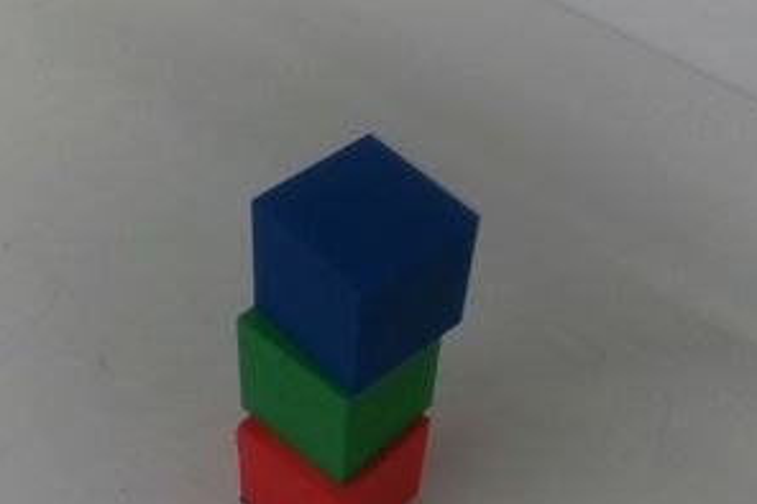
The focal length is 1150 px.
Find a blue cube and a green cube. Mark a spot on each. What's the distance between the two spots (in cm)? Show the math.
Blue cube: at (364, 234), depth ~ 32.8 cm
Green cube: at (336, 425), depth ~ 36.8 cm
Gap across the image ~ 5.9 cm
Depth gap = 36.8 - 32.8 = 4.0 cm
Straight-line distance = sqrt(gap across the image**2 + depth gap**2) = sqrt(5.9**2 + 4.0**2) = 7.1 cm
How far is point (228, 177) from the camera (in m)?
0.557
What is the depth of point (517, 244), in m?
0.542
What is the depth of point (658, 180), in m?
0.576
